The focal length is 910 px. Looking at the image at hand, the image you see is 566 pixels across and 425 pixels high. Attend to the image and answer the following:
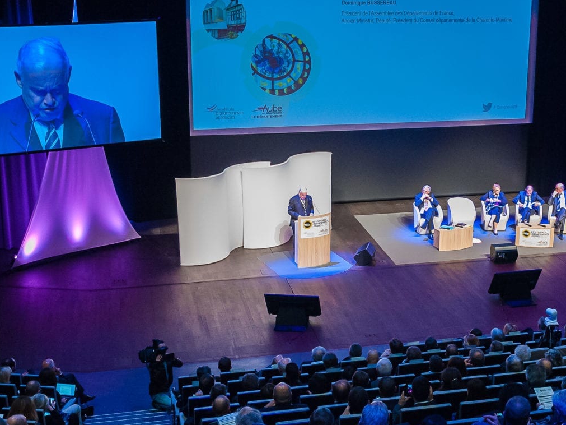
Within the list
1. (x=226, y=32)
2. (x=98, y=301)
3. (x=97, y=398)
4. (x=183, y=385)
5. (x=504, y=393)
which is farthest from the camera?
(x=226, y=32)

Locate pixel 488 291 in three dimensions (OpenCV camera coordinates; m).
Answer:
(2.72, 1.05, 11.93)

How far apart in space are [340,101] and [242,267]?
3.81 meters

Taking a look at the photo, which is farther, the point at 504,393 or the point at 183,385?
the point at 183,385

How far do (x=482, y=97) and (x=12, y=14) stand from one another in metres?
7.80

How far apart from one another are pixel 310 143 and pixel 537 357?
8.94 meters

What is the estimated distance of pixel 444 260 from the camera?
522 inches

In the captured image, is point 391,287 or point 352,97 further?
point 352,97

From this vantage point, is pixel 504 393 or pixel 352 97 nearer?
pixel 504 393

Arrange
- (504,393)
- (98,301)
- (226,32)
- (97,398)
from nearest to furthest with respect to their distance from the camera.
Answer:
(504,393) → (97,398) → (98,301) → (226,32)

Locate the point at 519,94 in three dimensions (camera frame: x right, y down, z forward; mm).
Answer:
(4231, -2120, 16089)

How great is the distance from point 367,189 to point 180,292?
537cm

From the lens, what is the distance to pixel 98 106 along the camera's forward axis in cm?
1303

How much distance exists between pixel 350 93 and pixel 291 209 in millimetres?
2996

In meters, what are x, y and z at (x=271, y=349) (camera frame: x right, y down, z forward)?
(-0.13, 1.54, 10.43)

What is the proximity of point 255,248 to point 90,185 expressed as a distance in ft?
8.55

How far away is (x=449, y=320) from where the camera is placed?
11075 mm

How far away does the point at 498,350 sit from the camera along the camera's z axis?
8199mm

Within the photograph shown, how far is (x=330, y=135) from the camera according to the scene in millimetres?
16064

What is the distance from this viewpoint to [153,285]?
12.6 meters

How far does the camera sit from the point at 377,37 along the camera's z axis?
15309 mm

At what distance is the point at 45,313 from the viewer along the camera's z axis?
38.6ft

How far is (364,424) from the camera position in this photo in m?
4.85
